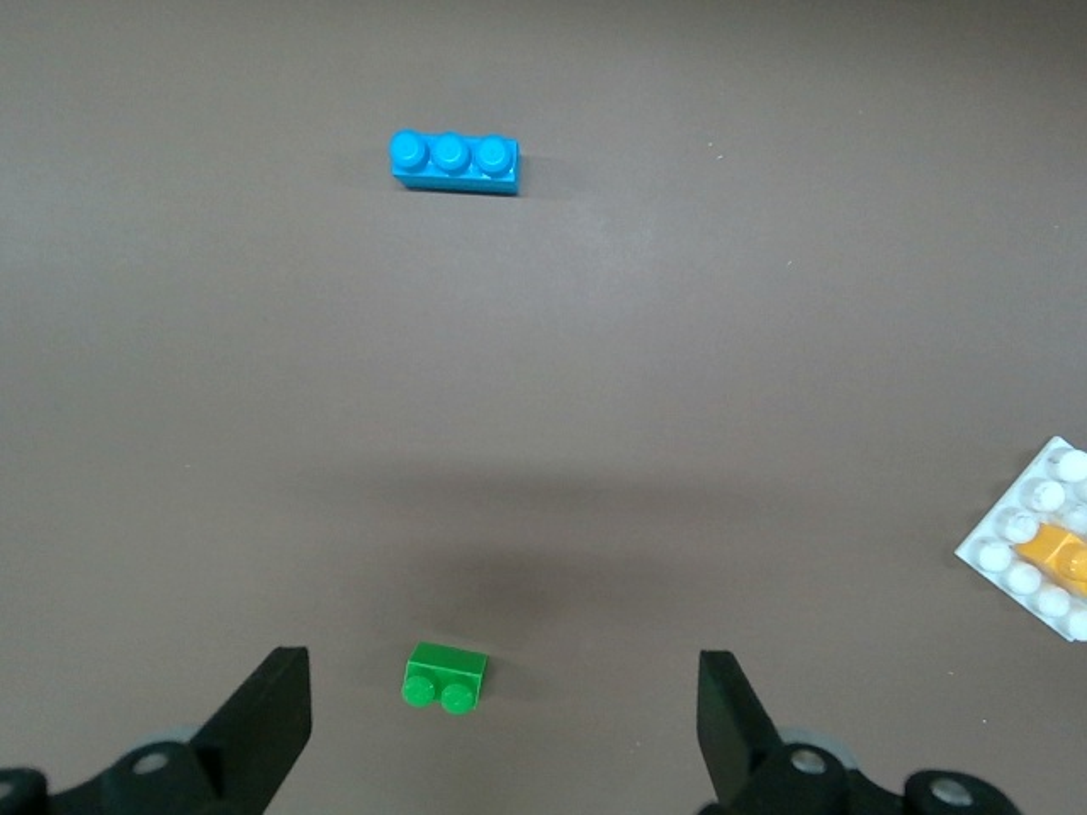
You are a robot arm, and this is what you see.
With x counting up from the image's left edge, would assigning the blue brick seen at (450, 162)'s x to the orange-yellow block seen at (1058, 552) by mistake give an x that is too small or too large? Too small.
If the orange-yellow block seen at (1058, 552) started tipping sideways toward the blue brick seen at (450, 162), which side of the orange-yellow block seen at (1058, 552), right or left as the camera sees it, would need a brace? Left.
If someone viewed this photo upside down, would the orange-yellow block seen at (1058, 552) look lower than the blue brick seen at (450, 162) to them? No.
